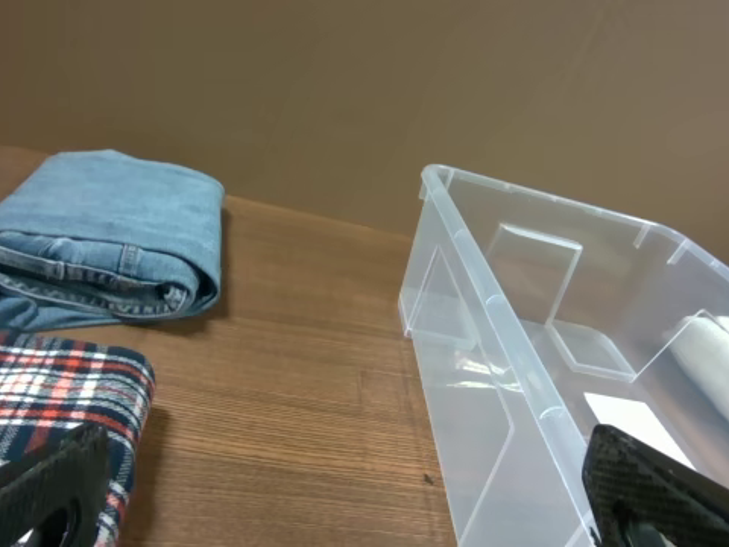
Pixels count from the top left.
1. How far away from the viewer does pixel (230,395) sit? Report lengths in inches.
12.8
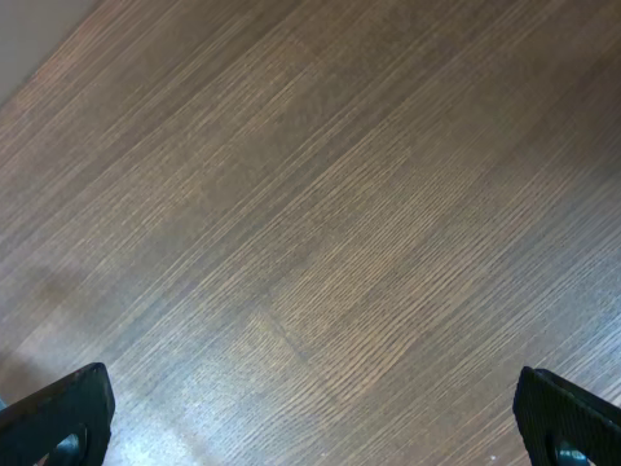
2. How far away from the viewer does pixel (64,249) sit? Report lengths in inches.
14.0
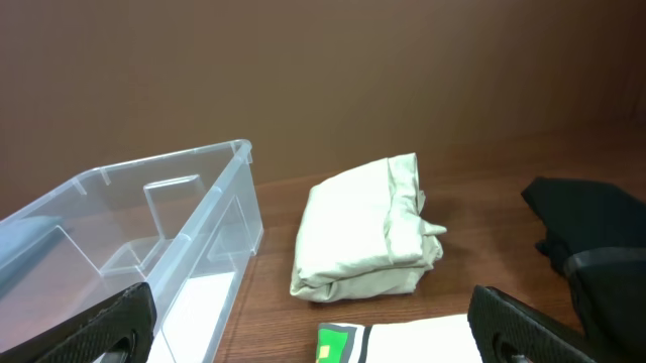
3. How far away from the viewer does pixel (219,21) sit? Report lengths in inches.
20.3
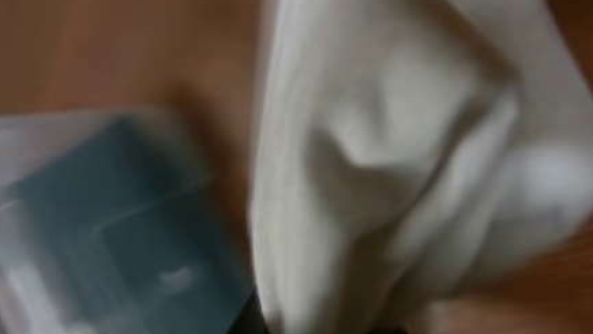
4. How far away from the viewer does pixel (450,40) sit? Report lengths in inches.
6.6
